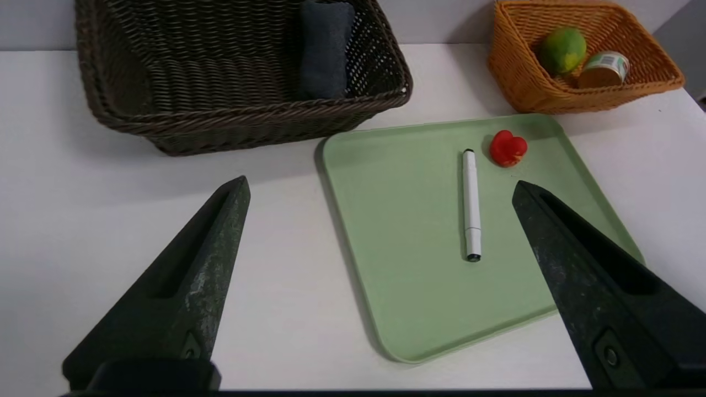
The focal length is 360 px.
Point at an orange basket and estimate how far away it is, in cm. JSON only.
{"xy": [535, 92], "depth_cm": 49.5}
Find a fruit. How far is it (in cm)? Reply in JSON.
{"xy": [562, 51], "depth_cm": 55.1}
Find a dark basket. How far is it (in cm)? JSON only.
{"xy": [190, 61], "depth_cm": 43.5}
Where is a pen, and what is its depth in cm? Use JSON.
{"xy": [471, 208], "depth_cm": 42.8}
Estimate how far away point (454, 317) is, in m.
0.371
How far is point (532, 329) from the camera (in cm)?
38.7
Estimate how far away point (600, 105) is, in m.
0.546
